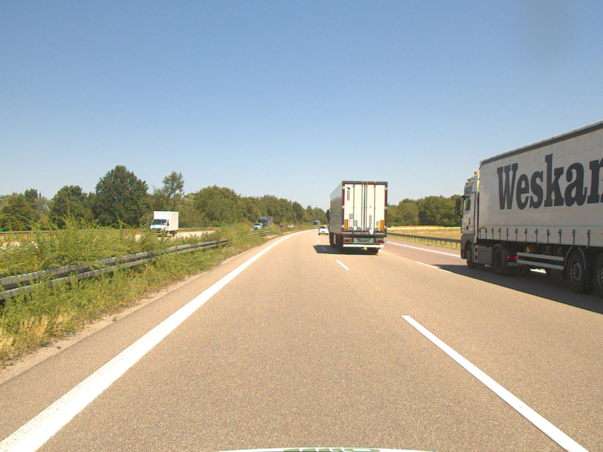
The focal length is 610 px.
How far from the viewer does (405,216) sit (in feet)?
111

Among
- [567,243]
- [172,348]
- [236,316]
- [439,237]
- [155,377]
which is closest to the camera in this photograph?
[155,377]

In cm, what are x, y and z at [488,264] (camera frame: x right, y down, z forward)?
(715, 139, 2323)

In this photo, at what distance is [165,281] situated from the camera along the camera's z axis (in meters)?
15.1

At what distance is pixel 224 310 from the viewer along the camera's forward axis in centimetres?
1090

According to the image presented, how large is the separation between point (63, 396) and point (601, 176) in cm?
1338

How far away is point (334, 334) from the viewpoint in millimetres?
8672

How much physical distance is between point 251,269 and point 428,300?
9.16 metres

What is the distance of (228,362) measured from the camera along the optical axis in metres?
6.80

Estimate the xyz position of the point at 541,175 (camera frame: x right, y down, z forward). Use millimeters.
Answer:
(7103, -1422, 18070)

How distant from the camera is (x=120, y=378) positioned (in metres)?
6.03

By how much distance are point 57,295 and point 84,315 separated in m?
0.77

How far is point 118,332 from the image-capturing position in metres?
8.55

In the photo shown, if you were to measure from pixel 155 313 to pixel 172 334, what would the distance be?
6.92ft

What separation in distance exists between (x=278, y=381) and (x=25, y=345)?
127 inches

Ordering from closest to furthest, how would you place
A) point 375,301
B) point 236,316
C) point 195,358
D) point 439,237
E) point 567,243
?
point 195,358, point 236,316, point 375,301, point 567,243, point 439,237

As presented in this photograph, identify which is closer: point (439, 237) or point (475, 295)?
point (475, 295)

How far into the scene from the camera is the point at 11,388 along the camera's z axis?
566cm

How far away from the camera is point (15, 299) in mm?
9199

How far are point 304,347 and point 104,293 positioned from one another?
4975 millimetres

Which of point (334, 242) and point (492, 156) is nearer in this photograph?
point (492, 156)

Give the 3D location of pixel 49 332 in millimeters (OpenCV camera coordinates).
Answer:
(-3311, 1334, 7995)

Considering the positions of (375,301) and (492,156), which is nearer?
(375,301)
